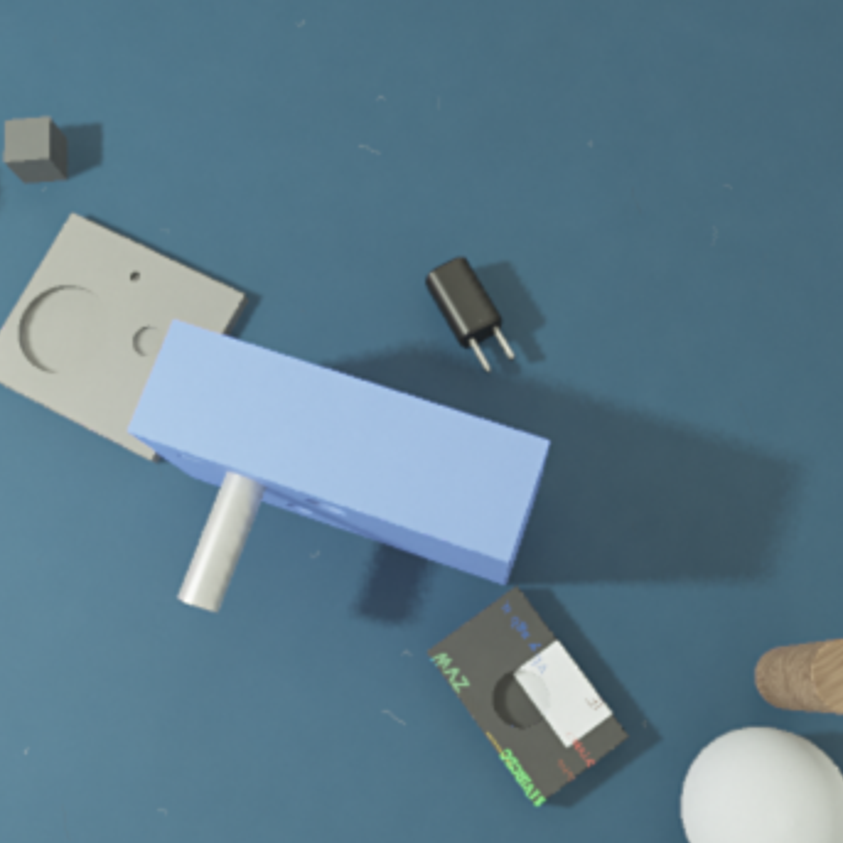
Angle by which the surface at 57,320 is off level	0°
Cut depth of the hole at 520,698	0.6 centimetres
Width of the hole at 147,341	1.6 centimetres
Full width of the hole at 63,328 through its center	4.7 centimetres
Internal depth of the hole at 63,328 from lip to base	0.5 centimetres
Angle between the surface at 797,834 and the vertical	80°
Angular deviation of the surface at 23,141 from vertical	90°
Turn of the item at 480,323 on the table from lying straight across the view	62°
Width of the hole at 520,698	2.5 centimetres
